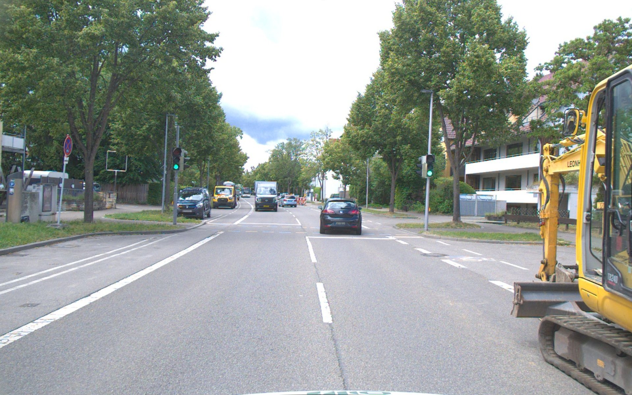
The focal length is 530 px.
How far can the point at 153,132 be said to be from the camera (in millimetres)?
33670

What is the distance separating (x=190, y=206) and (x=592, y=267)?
27.3 meters

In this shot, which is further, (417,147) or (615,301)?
(417,147)

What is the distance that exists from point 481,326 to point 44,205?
17264mm

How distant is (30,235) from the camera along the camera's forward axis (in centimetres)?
1538

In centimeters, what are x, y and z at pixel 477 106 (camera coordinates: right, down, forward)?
(743, -398, 2530)

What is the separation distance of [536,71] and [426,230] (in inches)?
344

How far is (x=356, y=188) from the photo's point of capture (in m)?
76.0

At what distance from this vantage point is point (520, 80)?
2503 cm

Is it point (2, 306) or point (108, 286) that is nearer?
point (2, 306)

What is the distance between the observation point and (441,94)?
24691 millimetres

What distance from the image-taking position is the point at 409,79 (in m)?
26.2

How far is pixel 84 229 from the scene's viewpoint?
18.1 metres

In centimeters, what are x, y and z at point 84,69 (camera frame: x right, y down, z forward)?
(-781, -394, 1755)

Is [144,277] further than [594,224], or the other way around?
[144,277]

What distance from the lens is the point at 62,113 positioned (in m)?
21.0

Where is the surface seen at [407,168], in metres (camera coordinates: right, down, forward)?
(8.27, -2.39, 50.94)

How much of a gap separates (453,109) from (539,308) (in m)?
21.1

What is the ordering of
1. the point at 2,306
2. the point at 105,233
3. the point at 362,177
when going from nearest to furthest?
the point at 2,306 < the point at 105,233 < the point at 362,177

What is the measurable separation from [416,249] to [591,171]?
11581 mm

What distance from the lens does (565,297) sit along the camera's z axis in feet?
19.1

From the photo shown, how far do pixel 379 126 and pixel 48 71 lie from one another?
28.2 m

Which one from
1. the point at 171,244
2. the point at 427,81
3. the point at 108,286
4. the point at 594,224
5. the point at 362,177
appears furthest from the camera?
the point at 362,177
